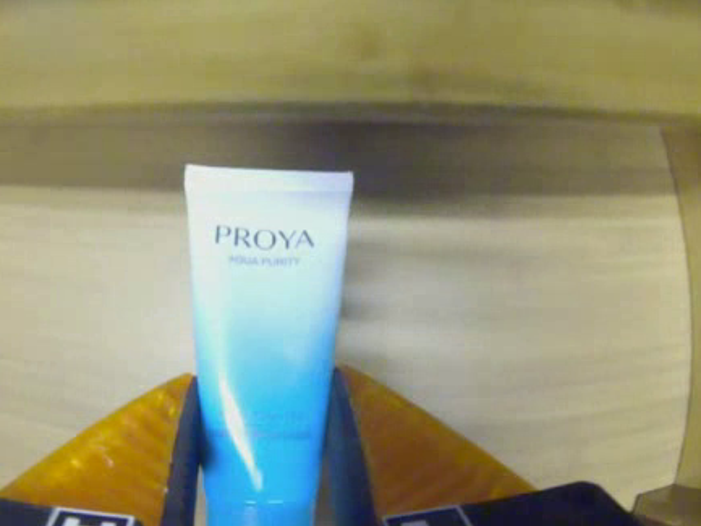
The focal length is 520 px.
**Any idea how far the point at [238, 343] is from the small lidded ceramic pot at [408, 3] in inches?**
Small lidded ceramic pot not found.

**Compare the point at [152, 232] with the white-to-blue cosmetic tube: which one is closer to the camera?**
white-to-blue cosmetic tube

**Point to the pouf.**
No pouf visible.

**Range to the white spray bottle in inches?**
Not in frame.

